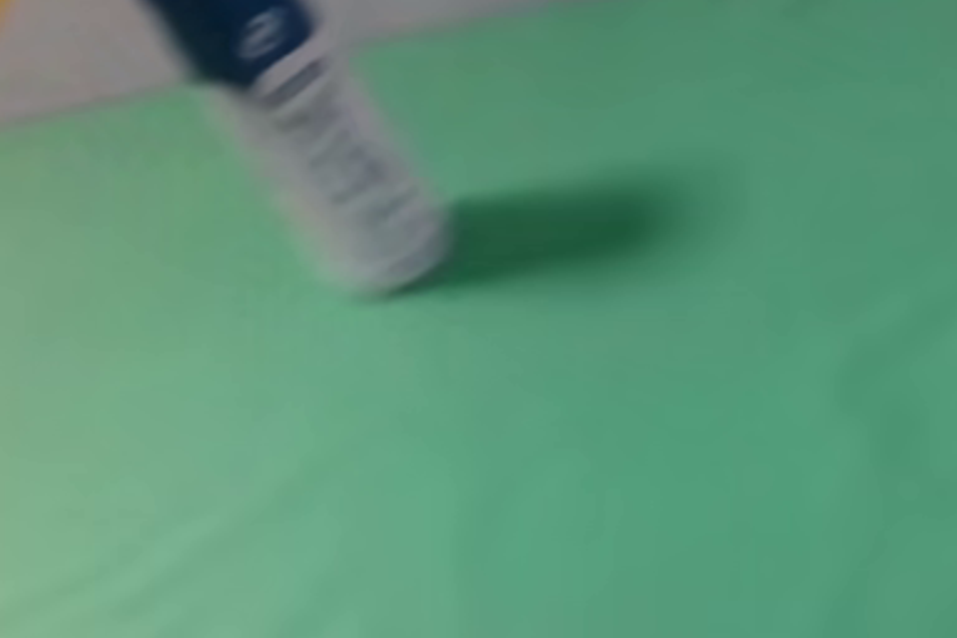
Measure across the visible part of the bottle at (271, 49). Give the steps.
Real span ~ 4.2 cm
Opposite edges: (214, 89), (318, 17)
Apparent span = sqrt((318 - 214)**2 + (89 - 17)**2) = 126 px
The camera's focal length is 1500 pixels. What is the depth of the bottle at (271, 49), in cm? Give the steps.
Depth = focal length * real span / apparent span = 1500 * 4.2 / 126 = 50.0 cm
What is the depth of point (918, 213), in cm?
52.4
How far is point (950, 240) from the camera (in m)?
0.510
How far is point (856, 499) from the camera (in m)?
0.451
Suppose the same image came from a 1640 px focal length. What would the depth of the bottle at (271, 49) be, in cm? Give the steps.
Depth = focal length * real span / apparent span = 1640 * 4.2 / 126 = 54.7 cm
